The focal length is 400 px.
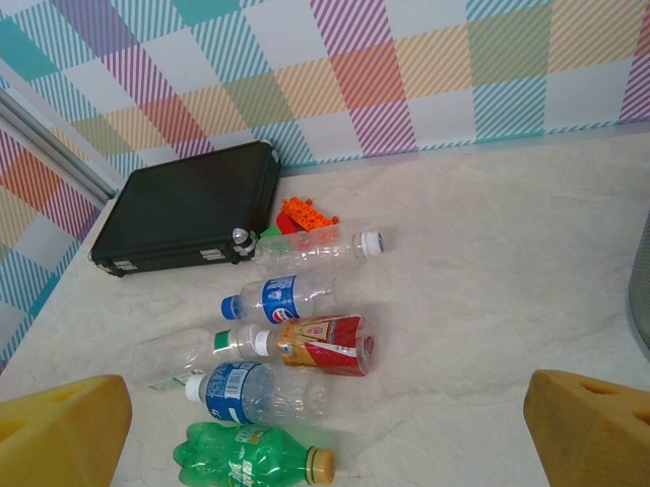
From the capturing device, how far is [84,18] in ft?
1.81

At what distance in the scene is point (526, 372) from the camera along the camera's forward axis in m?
0.38

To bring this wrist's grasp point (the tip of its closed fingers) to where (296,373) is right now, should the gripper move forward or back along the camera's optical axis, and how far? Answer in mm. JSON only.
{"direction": "forward", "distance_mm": 311}

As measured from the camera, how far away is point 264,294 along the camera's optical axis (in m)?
0.48

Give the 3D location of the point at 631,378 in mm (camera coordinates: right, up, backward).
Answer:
(274, -118, -349)

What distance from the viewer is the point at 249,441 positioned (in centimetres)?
37.8

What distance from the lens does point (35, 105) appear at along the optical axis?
71.3cm

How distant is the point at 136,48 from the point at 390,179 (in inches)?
16.42

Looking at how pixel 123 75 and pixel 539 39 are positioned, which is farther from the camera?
pixel 123 75

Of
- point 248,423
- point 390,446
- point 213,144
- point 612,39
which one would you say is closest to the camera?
point 390,446

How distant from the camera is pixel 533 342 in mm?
394

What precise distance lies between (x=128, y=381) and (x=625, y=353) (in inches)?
22.83

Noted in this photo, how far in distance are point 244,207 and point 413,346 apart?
0.981ft

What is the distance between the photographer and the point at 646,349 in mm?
355

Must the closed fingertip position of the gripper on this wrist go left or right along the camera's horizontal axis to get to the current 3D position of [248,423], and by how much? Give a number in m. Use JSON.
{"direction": "left", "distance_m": 0.076}

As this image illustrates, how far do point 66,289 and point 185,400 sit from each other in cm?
38.1

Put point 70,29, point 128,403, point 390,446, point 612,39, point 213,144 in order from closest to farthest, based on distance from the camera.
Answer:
point 128,403, point 390,446, point 612,39, point 70,29, point 213,144

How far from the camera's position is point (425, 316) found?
450 millimetres

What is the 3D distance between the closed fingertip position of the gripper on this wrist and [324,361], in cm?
32.9

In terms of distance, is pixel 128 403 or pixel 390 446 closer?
pixel 128 403

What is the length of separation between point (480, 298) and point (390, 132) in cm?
30.0

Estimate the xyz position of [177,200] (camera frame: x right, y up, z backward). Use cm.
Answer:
(-22.9, 7.1, -63.8)

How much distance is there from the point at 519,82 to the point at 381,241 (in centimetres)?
27.5

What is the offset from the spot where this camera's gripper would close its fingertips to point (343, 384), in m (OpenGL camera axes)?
(0.024, -0.118, -0.346)

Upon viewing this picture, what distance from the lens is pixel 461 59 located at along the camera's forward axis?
0.50 metres

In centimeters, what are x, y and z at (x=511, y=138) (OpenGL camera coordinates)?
(27.9, 15.5, -57.8)
